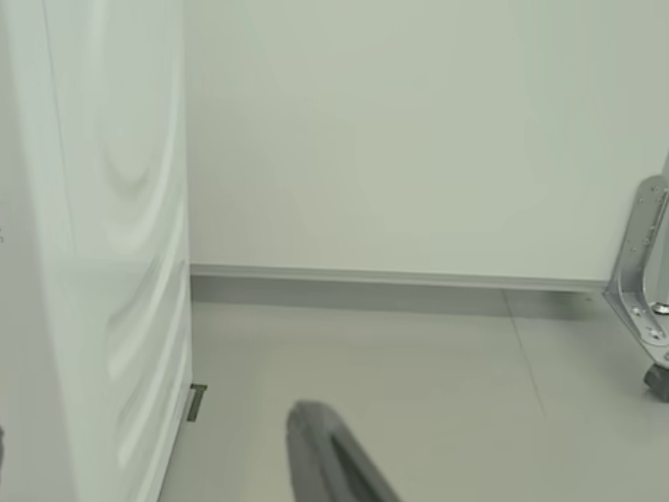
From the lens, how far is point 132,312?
1.936 ft

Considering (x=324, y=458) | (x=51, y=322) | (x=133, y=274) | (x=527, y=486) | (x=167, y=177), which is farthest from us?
(x=527, y=486)

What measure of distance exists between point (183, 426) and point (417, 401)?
30.6 centimetres

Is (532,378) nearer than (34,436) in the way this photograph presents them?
No

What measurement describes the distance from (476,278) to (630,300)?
0.656 ft

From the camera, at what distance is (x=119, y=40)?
0.50m

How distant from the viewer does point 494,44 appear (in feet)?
3.28

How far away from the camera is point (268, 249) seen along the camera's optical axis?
1.10 m

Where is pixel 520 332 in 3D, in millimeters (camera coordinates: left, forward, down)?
(-263, 1153, 124)

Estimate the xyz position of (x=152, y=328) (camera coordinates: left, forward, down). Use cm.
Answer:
(17.0, 67.8, 7.3)

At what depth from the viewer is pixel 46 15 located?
37.1 cm

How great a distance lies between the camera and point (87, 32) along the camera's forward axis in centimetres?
43.3

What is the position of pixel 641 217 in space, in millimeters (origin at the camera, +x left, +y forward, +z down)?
(-400, 1114, -39)

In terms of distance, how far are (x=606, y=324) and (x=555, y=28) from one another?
446 mm

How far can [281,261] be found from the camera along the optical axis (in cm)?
111.6

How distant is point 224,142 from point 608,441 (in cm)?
61.1

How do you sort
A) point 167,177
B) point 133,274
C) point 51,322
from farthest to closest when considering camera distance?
point 167,177
point 133,274
point 51,322

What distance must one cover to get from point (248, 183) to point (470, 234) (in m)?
0.32

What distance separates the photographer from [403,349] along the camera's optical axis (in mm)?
1092

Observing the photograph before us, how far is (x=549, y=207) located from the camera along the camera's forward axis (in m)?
1.10

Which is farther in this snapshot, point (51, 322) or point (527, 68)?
point (527, 68)

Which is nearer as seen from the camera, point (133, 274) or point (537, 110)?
point (133, 274)

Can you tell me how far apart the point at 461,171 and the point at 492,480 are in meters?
0.42
